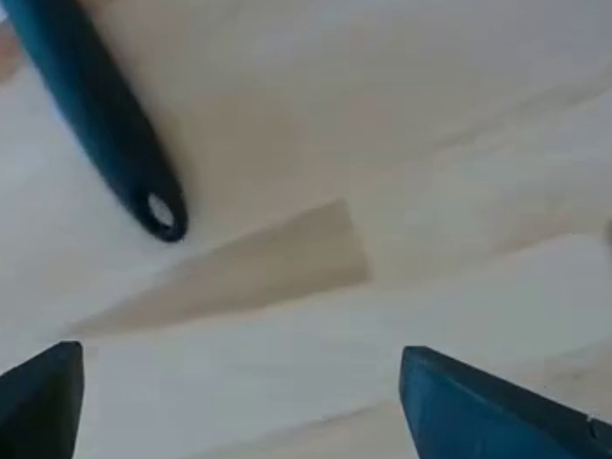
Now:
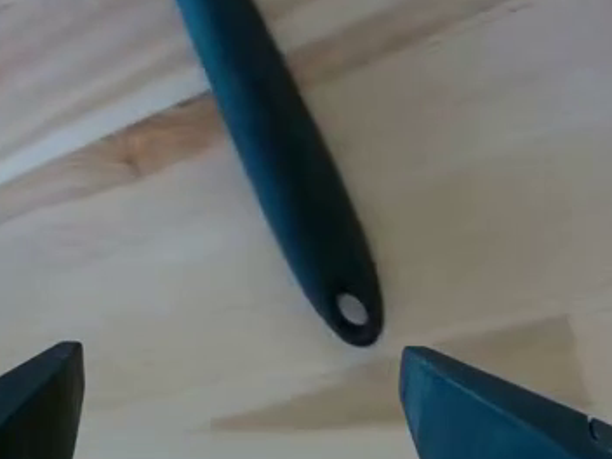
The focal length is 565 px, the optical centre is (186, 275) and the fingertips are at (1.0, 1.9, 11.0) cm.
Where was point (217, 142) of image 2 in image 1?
[22, 66]
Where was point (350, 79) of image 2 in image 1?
out of view
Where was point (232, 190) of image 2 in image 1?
[42, 111]
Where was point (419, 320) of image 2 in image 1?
[221, 216]
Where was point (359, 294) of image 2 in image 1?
[165, 199]
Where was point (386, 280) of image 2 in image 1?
[186, 183]
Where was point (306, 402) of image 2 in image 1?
[141, 300]
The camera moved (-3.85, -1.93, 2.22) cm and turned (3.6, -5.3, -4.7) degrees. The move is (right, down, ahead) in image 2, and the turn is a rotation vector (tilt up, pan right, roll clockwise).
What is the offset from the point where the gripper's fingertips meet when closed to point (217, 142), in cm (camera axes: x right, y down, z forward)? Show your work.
Same point in image 1: (22, 66)
Lens distortion: small
Corrected for the turn = (22, 66) rotated by (-3.6, 5.3, 4.7) degrees = (95, 99)
Parallax in x = 95 - 217 = -122 px
Pixels from centre = 95 - 186 = -91 px
Depth = (focal length * move right - pixels from centre * move ahead) / parallax = (565 * (-3.85) - (-91) * 2.22) / (-122) = (-2175.25 - (-202.02)) / (-122) = -1973.23 / (-122) = 16.2 cm
Right of the camera = (x - centre x) * depth / focal length = (217 - 186) * 16.2 / 565 = 0.9 cm
Down from the camera = (y - centre y) * depth / focal length = (142 - 275) * 16.2 / 565 = -3.8 cm
Offset = (right, down, depth) - fingertips = (0.9, -3.8, 16.2) - (1.0, 1.9, 11.0) = (-0.1, -5.7, 5.2) cm
Would the fingertips close on that exact spot? no
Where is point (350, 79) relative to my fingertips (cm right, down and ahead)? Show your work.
Same point in image 1: out of view, so can't triangulate
Estimated depth ~ 14.8 cm
Right of the camera = (x - centre x) * depth / focal length = (350 - 186) * 14.8 / 565 = 4.3 cm
Down from the camera = (y - centre y) * depth / focal length = (79 - 275) * 14.8 / 565 = -5.1 cm
Offset = (right, down, depth) - fingertips = (4.3, -5.1, 14.8) - (1.0, 1.9, 11.0) = (3.3, -7.0, 3.8) cm
Would the fingertips close on that exact spot? no
